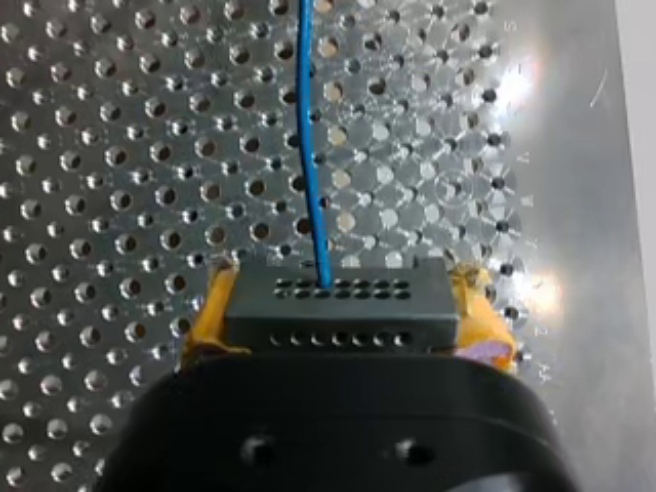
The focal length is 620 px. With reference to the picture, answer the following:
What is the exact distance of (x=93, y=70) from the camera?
29.4 centimetres

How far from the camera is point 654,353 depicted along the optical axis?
30.2 cm

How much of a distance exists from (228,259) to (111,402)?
8.9cm

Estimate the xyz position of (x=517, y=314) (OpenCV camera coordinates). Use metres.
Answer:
(0.091, 0.033, 0.293)

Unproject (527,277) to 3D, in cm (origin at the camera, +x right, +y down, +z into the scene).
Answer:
(9.6, 1.5, 29.2)

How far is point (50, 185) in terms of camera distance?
0.294m

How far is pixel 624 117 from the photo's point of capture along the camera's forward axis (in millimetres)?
293

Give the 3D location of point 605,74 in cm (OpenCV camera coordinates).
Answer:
(13.2, -8.1, 29.3)

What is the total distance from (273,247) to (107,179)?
0.270 ft

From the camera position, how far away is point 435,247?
0.293m

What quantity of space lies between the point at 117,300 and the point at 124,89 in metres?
0.098

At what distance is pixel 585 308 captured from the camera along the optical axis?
0.958 feet

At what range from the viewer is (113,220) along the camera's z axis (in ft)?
0.954

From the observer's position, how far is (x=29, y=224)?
0.289m

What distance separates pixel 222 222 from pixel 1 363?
12.2cm

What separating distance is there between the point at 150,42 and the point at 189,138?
0.160 ft

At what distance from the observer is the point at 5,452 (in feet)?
0.967

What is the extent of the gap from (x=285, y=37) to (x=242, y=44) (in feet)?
0.066
